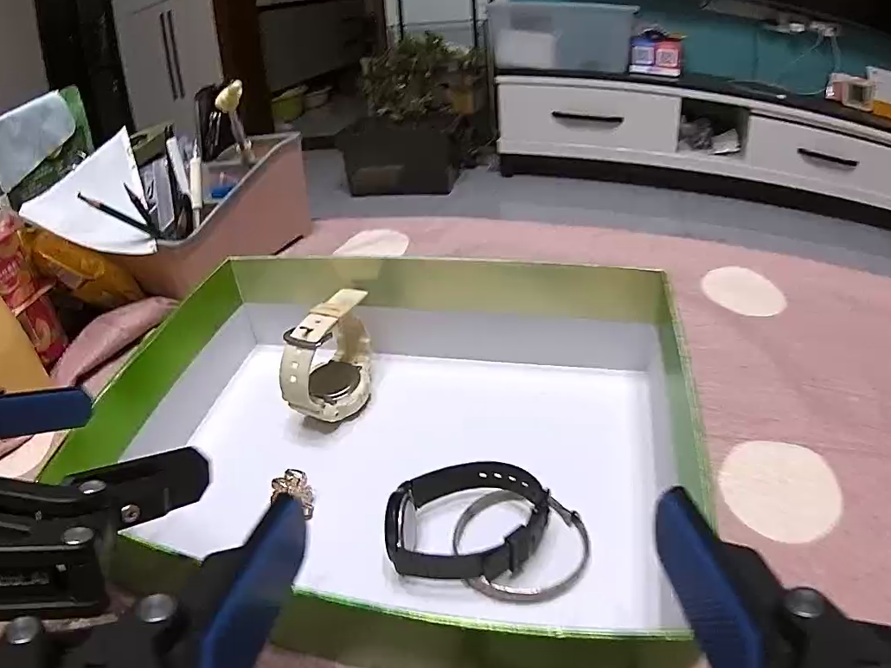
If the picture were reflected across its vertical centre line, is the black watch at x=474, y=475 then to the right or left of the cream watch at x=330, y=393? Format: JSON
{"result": "left"}
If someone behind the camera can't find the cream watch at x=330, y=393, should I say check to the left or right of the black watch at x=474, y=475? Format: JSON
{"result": "left"}
